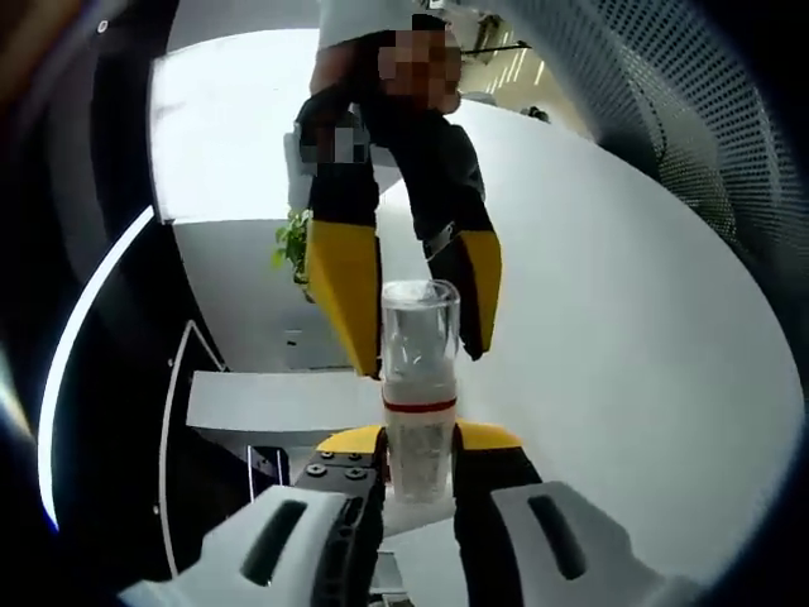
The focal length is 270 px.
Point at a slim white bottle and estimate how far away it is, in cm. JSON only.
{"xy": [420, 309], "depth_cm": 8.2}
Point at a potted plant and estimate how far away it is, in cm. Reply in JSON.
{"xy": [291, 237], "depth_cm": 89.0}
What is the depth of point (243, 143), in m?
1.663
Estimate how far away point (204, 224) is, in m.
2.028
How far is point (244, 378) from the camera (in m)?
2.674
